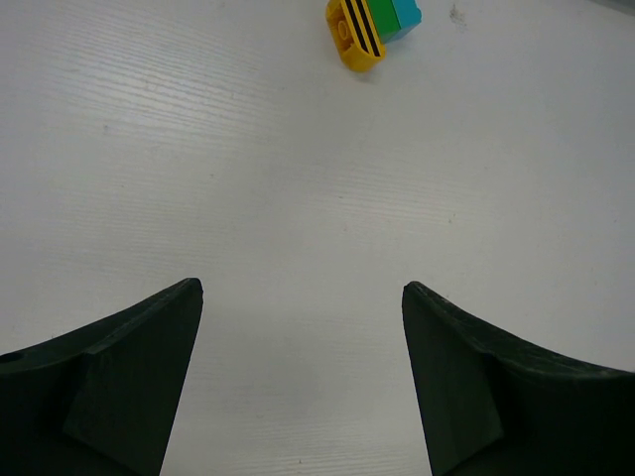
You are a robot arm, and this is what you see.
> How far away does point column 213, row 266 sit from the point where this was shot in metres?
Looks like 0.292m.
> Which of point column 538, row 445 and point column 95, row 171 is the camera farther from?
point column 95, row 171
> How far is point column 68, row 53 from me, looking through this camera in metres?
About 0.254m.
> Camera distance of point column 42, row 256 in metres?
0.259m from the camera.
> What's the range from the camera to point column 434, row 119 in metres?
I'd say 0.334m.
